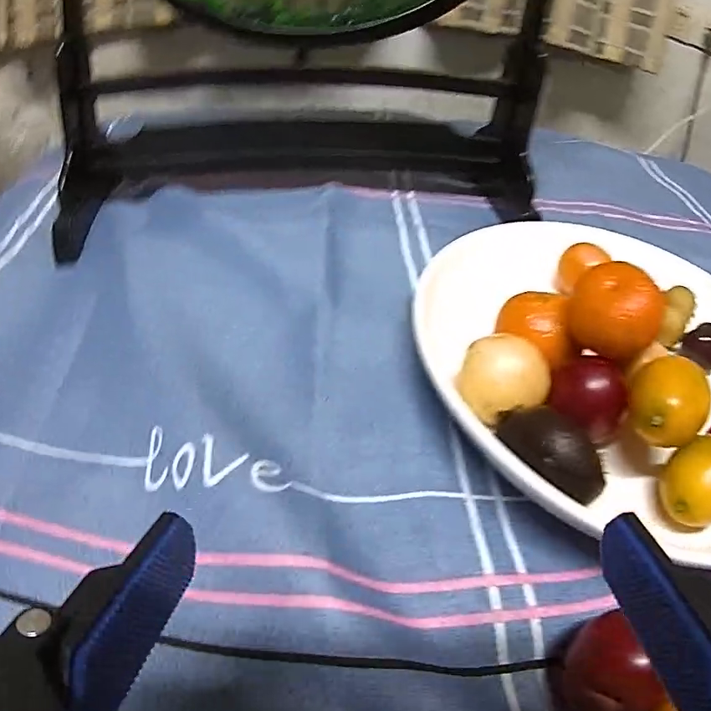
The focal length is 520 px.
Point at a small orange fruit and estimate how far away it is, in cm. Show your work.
Pixel: (537, 317)
Opposite edges: (508, 299), (571, 340)
Apparent size = √((571 - 508)² + (340 - 299)²) = 75 px
Real size ≈ 3.6 cm
Distance = focal length × real size / apparent size = 520 × 3.6 / 75 = 25.0 cm
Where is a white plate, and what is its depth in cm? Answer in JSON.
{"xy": [495, 263], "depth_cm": 30.1}
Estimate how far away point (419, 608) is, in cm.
16.8
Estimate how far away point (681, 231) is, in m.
0.409
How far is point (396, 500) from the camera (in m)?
0.199
